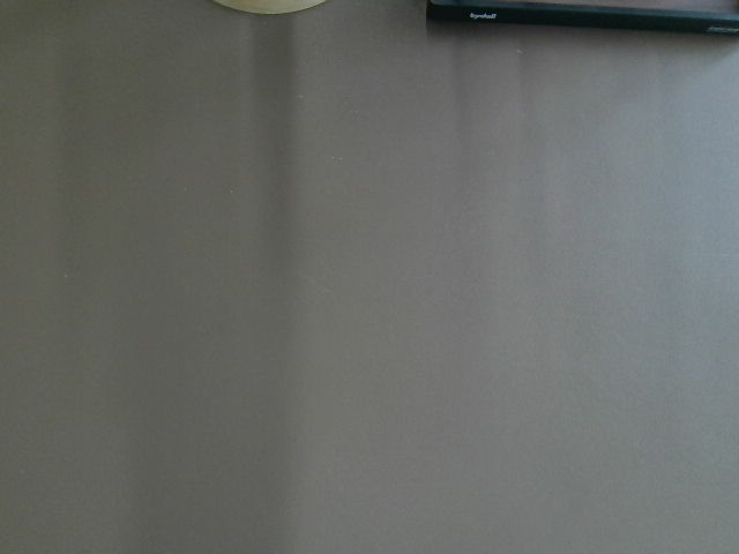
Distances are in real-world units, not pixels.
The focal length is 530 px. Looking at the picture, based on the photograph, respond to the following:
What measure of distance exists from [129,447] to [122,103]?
20.4 cm

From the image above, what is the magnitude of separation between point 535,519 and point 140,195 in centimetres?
30.1

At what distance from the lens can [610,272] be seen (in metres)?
0.318

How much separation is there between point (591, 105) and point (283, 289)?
21.6 cm

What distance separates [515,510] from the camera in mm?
312

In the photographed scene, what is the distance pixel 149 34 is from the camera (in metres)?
0.321

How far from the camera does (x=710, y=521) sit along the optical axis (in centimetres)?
31.3

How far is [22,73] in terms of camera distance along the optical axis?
1.047ft

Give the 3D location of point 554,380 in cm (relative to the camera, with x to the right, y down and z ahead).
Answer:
(10.8, 6.2, 31.5)

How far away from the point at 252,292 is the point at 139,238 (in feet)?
0.244

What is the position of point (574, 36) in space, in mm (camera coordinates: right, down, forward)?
(123, -145, 324)

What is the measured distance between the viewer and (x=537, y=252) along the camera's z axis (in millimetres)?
318

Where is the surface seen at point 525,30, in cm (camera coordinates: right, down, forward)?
(9.4, -14.9, 32.3)

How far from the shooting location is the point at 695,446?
314mm

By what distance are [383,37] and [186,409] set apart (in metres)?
0.250

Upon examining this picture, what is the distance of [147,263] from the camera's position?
1.034ft

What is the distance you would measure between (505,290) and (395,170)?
0.097 meters

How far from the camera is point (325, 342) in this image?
0.314 metres
